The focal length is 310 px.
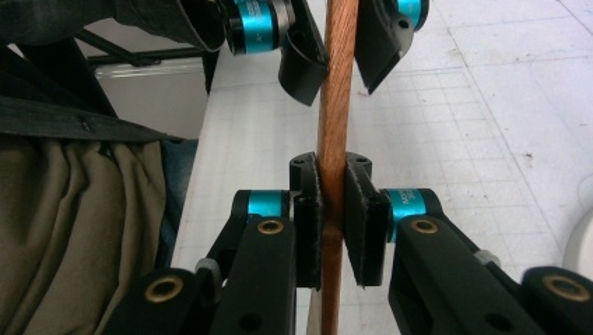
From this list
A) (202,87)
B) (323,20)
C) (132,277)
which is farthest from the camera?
(202,87)

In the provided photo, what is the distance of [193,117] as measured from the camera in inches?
47.56

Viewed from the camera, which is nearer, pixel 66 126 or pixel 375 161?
pixel 375 161

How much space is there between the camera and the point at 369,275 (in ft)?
0.268

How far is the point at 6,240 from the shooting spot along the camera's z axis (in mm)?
197

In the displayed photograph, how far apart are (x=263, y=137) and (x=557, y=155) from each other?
0.733 feet

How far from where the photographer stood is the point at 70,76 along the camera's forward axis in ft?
1.191

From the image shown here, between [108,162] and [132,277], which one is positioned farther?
[108,162]

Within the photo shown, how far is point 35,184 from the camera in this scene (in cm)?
22.8

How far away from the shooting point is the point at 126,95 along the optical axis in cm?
133.2

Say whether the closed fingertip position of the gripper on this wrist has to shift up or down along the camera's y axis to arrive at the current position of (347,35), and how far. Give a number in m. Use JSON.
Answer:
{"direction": "up", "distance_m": 0.044}

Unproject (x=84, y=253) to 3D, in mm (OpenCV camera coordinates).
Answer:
(-155, 64, 220)

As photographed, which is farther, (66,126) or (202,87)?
(202,87)

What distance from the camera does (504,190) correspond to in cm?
21.0

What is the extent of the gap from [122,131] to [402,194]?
1.053 feet

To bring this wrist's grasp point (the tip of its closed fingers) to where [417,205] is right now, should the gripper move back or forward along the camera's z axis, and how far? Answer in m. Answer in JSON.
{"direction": "back", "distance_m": 0.032}

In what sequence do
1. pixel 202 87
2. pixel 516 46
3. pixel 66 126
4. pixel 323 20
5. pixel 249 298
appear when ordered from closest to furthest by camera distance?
1. pixel 249 298
2. pixel 66 126
3. pixel 516 46
4. pixel 323 20
5. pixel 202 87

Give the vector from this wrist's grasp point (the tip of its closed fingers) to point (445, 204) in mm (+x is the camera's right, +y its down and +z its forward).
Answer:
(93, 20, 96)

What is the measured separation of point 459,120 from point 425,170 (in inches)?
2.39

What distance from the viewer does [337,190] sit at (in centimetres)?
9.4

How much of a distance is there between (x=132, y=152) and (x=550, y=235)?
356mm

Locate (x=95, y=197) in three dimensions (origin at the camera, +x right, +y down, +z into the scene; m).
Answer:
(-0.165, 0.025, 0.247)

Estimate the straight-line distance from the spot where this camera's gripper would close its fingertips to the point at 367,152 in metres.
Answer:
0.136

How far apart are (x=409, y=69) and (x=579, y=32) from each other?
6.78 inches

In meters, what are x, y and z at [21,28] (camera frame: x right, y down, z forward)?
(-0.226, -0.114, 0.249)

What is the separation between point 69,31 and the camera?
27.1 cm

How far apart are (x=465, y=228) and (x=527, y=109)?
0.129m
